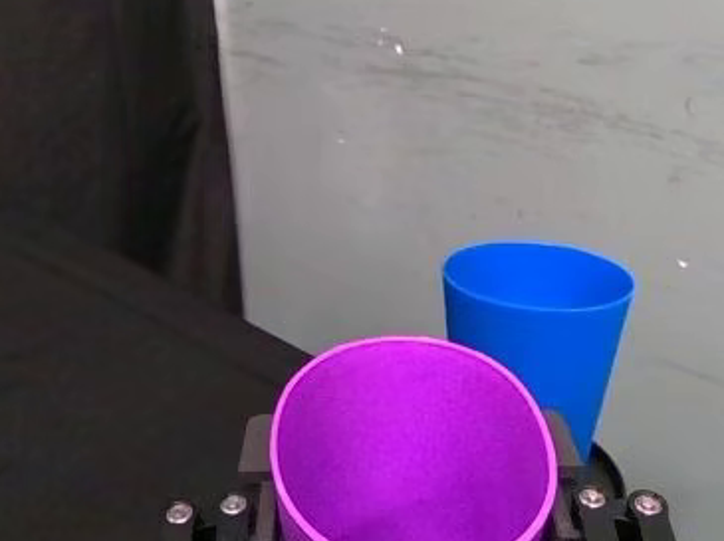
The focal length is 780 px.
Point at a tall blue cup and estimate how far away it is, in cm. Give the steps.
Position in the image: (536, 329)
Endpoints: (446, 317), (616, 363)
Size in pixels = √((616 − 446)² + (363 − 317)²) = 176 px
True size ≈ 5.6 cm
Distance from the camera = focal length × true size / size in pixels = 780 × 5.6 / 176 = 24.8 cm
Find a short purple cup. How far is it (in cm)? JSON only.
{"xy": [407, 478], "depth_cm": 17.0}
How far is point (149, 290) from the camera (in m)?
0.663
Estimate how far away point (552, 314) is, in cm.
23.3
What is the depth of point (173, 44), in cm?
97.1
